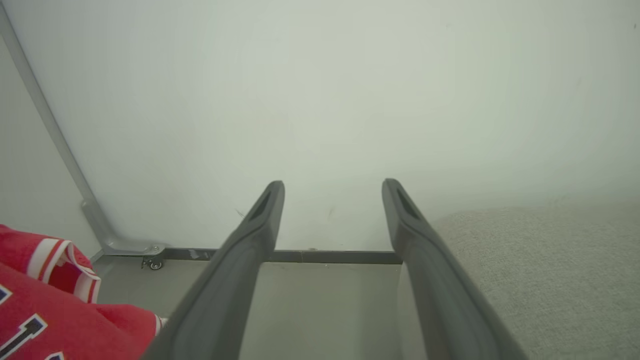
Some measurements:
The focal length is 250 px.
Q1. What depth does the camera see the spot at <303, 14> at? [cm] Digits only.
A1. 45.7

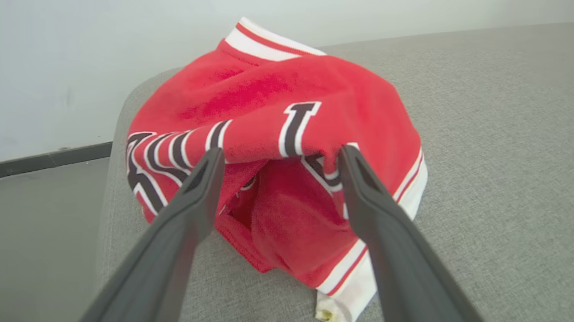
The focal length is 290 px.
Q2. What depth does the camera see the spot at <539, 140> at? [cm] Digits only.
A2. 29.7

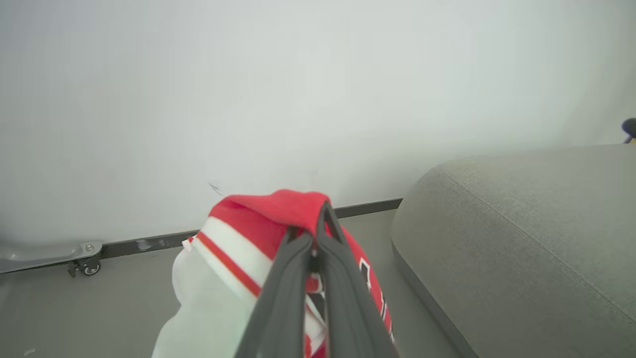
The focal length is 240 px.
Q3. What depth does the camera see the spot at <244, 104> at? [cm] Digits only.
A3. 51.9

